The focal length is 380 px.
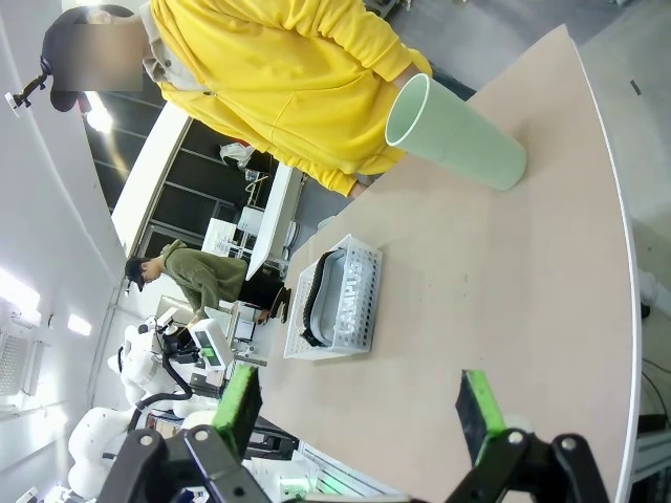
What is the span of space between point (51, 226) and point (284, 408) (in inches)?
116.03

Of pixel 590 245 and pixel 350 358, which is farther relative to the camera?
pixel 350 358

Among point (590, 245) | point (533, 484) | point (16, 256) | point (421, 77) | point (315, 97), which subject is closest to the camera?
point (533, 484)

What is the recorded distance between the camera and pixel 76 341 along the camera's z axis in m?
3.905

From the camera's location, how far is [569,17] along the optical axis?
1.336m

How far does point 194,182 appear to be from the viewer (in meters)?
6.582

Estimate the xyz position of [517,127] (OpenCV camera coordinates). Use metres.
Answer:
(0.237, -0.174, 0.433)

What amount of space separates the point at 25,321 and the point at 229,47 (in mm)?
2998

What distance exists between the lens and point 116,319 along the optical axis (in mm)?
5560

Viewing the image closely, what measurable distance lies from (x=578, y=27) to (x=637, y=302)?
5.907 feet

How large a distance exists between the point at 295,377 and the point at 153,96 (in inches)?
235.21

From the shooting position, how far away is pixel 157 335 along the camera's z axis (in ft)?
3.171

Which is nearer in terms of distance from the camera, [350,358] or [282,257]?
[350,358]

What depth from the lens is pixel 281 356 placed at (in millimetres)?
1146

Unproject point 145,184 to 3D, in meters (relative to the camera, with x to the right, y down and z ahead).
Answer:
(-3.397, -1.335, 6.032)

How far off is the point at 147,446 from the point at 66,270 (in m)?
4.174

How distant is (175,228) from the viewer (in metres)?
6.582

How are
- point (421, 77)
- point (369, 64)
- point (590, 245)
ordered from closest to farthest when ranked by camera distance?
point (590, 245), point (421, 77), point (369, 64)

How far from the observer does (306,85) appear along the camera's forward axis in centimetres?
70.4

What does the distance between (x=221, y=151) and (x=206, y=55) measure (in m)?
5.130

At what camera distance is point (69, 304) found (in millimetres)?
3487

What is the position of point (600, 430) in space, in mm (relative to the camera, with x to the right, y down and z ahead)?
(211, 136, 227)

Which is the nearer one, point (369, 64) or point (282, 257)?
point (369, 64)
